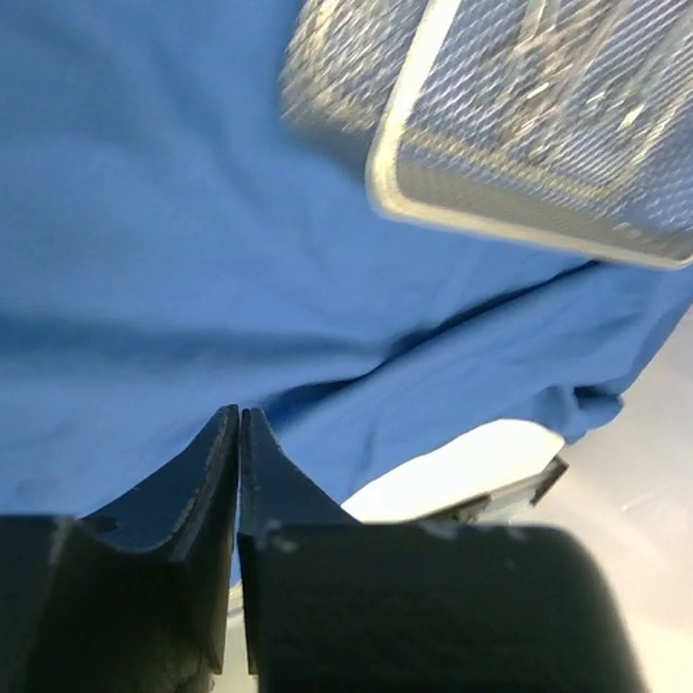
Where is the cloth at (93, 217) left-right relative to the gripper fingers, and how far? 0.058 m left
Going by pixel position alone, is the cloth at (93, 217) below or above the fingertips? above
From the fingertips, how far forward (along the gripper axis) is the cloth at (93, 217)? 0.086 m
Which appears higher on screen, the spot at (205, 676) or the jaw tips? the jaw tips
